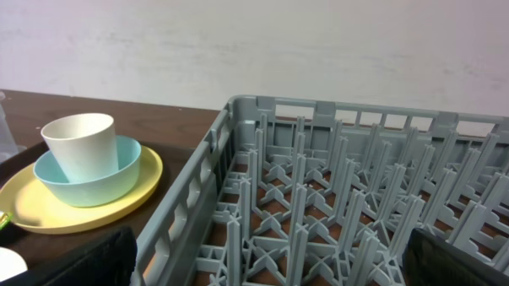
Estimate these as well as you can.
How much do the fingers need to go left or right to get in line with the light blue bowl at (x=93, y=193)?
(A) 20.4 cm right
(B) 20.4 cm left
(B) 20.4 cm left
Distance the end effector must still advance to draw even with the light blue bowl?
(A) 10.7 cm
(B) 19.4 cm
(B) 19.4 cm
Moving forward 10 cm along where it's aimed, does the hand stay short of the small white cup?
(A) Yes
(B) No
(A) Yes
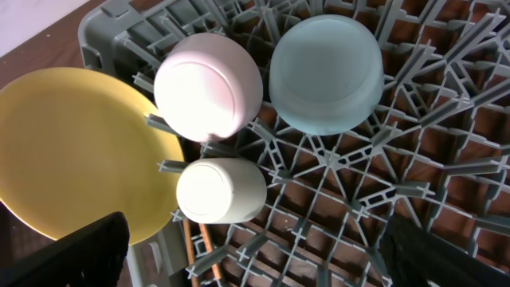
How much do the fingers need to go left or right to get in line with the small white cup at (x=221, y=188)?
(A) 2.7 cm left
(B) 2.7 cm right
(A) 2.7 cm left
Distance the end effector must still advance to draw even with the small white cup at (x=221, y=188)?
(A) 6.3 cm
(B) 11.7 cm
(B) 11.7 cm
